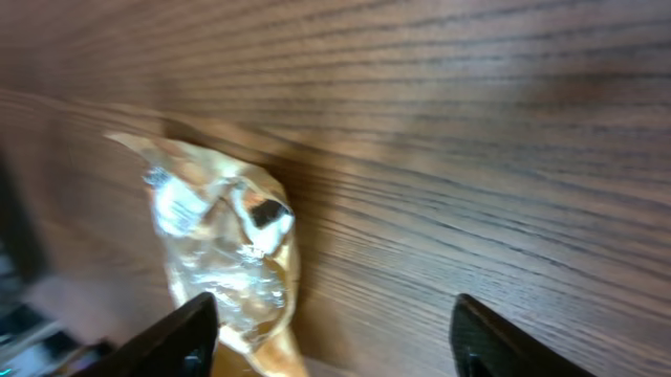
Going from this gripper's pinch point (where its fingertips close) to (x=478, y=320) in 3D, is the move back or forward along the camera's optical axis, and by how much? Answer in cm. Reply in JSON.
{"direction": "back", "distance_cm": 1.8}

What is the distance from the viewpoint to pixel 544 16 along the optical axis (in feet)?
0.375

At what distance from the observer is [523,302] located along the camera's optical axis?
156mm

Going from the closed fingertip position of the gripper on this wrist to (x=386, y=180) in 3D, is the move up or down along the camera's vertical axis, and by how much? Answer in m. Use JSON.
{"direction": "up", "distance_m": 0.038}

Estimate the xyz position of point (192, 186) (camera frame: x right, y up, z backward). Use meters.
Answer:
(-0.076, 0.000, -0.183)

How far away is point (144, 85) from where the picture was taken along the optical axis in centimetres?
23.3

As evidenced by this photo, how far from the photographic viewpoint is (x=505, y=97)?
129 millimetres

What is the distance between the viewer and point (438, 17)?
130 millimetres

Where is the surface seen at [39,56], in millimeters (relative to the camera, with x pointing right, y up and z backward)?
(-251, 112, -288)

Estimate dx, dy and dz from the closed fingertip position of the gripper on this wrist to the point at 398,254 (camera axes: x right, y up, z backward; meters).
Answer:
(0.036, -0.001, -0.086)

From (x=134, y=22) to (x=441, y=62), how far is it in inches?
7.69

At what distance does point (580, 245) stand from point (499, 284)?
3.8 centimetres

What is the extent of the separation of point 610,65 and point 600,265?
77 mm

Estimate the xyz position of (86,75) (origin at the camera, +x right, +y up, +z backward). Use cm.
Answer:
(-19.3, 8.7, -26.4)

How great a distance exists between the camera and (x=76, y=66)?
267mm

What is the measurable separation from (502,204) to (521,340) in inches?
3.52

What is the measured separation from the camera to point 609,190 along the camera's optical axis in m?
0.123

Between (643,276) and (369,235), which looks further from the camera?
(369,235)

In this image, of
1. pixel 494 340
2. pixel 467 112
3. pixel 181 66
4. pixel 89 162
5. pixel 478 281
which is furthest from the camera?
pixel 89 162

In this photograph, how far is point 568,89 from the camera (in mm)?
118

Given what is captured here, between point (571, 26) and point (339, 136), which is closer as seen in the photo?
point (571, 26)

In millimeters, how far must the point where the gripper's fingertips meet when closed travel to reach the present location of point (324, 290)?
130

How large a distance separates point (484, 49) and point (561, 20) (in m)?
0.024

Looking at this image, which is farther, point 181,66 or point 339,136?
point 181,66

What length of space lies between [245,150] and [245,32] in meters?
0.066

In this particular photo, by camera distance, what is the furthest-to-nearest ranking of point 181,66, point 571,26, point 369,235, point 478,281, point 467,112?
point 181,66, point 369,235, point 478,281, point 467,112, point 571,26

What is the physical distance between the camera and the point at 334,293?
0.710ft
